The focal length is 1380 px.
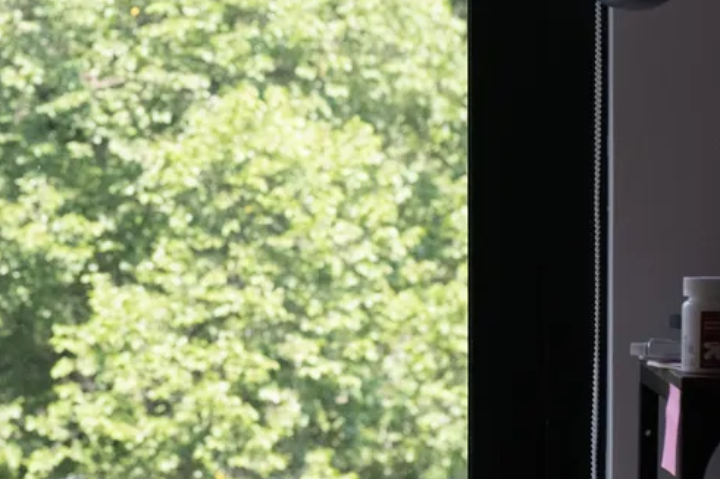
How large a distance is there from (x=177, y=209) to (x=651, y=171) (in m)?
0.62

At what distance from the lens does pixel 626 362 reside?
1799mm

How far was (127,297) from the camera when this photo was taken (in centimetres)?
189

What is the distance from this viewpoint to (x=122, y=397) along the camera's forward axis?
1891 mm

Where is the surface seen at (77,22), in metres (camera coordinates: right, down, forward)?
(-0.39, -0.30, 1.88)

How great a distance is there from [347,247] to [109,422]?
41 cm

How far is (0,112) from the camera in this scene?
6.17ft

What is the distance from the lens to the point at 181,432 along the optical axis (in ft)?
6.22

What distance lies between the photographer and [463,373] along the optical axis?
6.25 ft

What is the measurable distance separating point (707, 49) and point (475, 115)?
30cm

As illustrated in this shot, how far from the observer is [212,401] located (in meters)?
1.89

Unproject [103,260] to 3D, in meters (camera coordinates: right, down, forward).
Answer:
(-0.35, 0.03, 1.89)

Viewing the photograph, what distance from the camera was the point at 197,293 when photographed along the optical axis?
1888mm

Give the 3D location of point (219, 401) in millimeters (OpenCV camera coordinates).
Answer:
(-193, 223, 1891)

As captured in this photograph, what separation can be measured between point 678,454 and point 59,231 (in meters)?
0.92

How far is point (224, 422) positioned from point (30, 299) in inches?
12.6

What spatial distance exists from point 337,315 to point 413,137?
26 centimetres

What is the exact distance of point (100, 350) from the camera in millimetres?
1892
